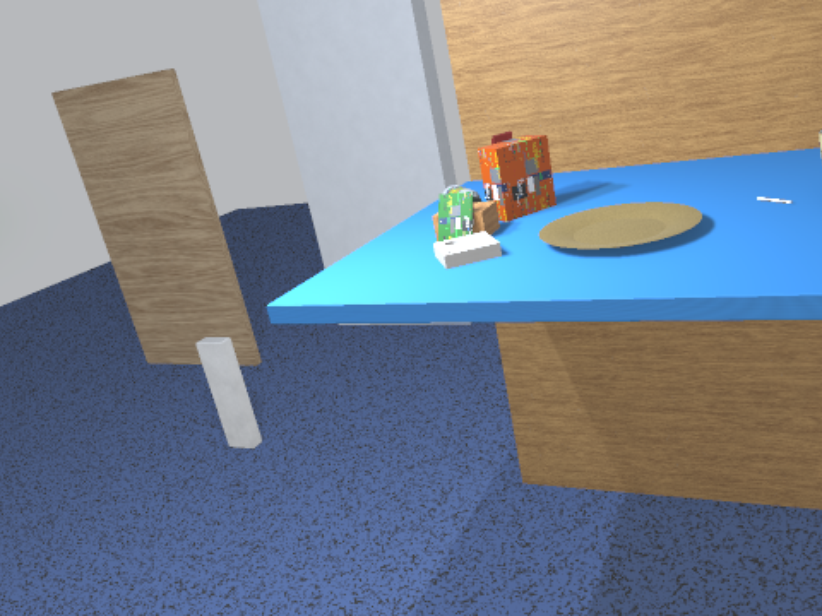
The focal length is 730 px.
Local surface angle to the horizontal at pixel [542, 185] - 90°
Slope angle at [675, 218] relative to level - 13°
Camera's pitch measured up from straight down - 71°
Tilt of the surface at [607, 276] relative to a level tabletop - 0°
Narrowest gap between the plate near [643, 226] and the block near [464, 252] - 6 cm
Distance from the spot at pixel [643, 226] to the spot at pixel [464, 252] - 26 cm
